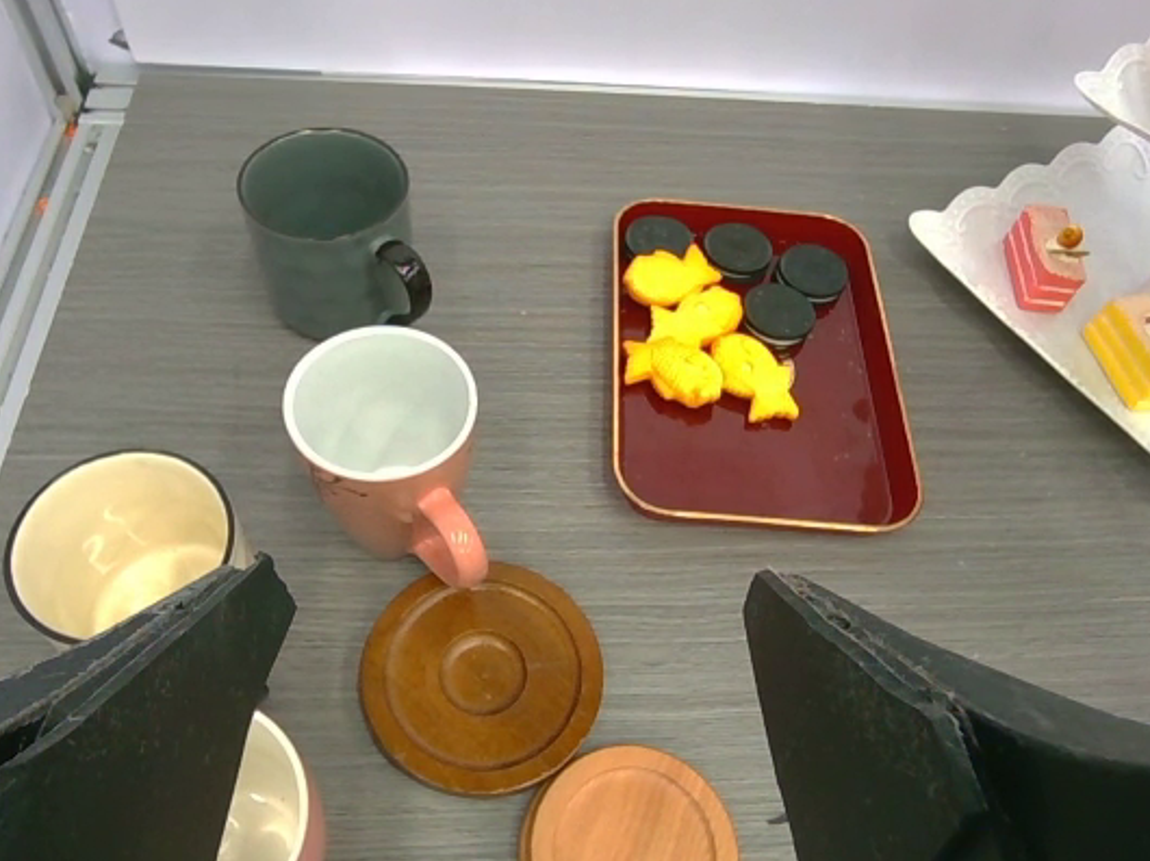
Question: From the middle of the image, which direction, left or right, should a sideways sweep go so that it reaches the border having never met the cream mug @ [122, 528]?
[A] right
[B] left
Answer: A

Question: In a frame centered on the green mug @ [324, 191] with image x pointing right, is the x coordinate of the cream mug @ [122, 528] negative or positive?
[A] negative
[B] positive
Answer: A

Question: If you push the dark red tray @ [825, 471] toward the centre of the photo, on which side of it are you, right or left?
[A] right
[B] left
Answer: A

